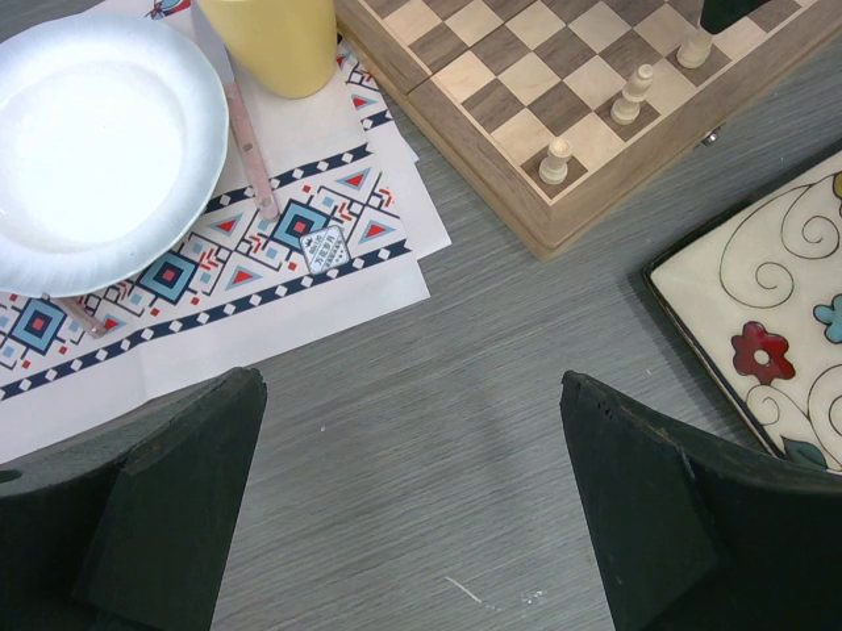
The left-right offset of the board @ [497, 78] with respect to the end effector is 5.6 centimetres to the right.
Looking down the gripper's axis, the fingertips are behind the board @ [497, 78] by 25.7 centimetres.
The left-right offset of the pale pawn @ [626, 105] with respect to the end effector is 13.1 centimetres to the right.
